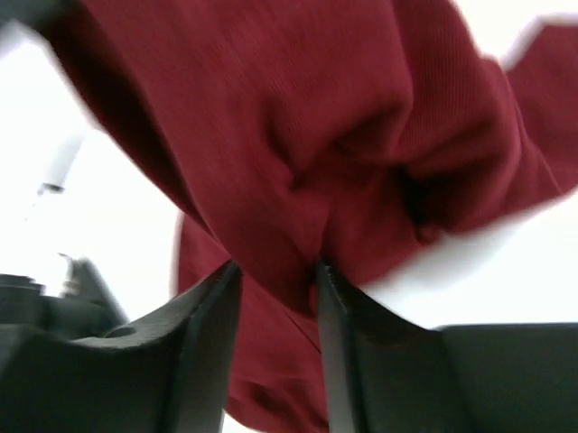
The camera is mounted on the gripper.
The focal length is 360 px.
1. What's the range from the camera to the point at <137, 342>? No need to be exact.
66mm.
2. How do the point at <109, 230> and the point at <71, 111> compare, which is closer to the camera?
Should be the point at <109, 230>.
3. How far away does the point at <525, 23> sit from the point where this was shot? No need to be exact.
It's 259mm away.
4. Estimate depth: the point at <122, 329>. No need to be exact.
The point at <122, 329> sits about 79mm away.
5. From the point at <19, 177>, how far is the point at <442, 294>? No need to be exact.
Roughly 681mm.
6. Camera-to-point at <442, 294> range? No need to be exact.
Estimated at 244mm.
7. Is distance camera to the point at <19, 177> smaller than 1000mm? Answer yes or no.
Yes
